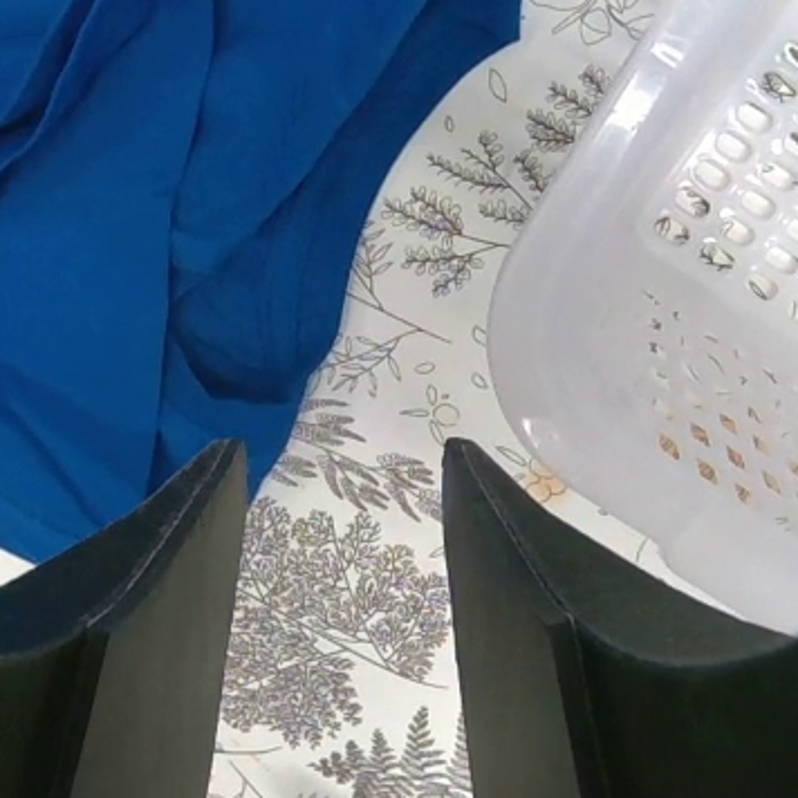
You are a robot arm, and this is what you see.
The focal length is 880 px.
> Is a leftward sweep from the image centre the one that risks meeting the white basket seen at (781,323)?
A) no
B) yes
A) no
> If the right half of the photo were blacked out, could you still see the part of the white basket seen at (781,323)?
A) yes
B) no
B) no
